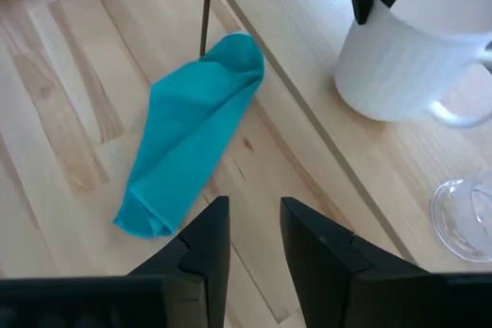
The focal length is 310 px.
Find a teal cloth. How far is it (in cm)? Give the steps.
Pixel: (188, 138)
Opposite edges: (126, 232), (234, 33)
Size in pixels = sqrt((234 - 126)^2 + (232 - 33)^2) = 226 px
Real size: about 29.7 cm
Depth = focal length * real size / size in pixels = 310 * 29.7 / 226 = 40.7 cm
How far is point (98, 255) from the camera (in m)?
0.339
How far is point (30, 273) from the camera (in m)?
0.324
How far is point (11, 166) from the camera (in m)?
0.358
